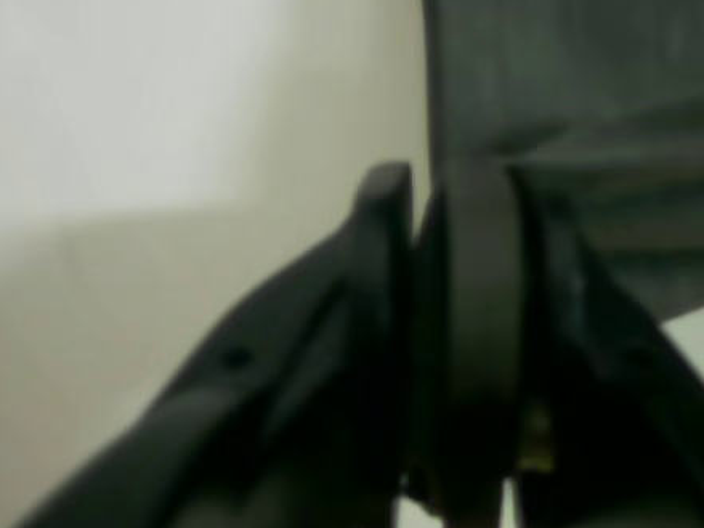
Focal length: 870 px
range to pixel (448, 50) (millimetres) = 152
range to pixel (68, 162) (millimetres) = 220
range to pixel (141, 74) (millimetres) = 205
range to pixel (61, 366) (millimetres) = 234
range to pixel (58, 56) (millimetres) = 216
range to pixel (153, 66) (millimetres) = 204
